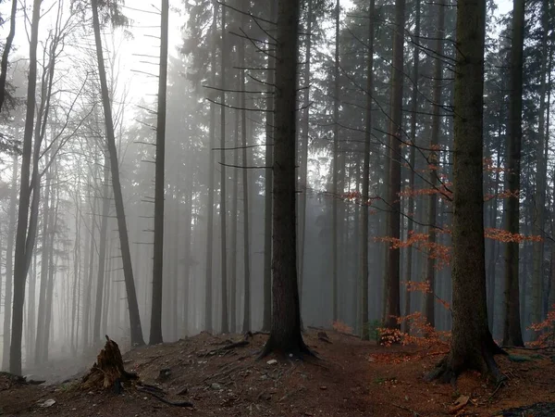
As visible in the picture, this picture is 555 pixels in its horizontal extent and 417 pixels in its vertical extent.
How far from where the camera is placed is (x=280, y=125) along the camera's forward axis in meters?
8.08

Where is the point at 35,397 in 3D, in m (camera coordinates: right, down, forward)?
(-3.39, 2.64, 5.68)

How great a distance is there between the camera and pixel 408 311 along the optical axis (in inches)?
642

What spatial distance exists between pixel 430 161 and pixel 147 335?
1069 inches

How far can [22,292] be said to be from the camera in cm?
1268

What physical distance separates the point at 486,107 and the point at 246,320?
1730 centimetres

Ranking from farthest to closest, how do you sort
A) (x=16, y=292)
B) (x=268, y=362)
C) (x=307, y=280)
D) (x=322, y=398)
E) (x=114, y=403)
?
(x=307, y=280), (x=16, y=292), (x=268, y=362), (x=322, y=398), (x=114, y=403)

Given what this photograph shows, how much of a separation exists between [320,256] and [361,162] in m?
22.4

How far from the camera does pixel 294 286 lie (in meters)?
7.93

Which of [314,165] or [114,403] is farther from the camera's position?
[314,165]

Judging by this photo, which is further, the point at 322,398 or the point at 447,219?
the point at 447,219

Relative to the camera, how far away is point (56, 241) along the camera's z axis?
91.4ft

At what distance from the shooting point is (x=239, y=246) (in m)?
37.7

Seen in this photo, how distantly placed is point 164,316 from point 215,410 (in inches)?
1251

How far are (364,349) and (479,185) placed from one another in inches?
247

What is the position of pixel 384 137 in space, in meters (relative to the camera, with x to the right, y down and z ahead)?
(5.13, -3.40, 19.48)

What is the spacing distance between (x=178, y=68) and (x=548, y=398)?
28803 millimetres

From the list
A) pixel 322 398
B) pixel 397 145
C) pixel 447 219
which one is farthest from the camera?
pixel 447 219

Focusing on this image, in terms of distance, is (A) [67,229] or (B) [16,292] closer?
(B) [16,292]

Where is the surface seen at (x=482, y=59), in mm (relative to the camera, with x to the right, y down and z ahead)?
(3405, -2468, 6738)

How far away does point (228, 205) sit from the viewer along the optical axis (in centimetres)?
3103

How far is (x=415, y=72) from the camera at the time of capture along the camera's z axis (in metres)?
13.8

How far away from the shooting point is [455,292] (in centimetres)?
661
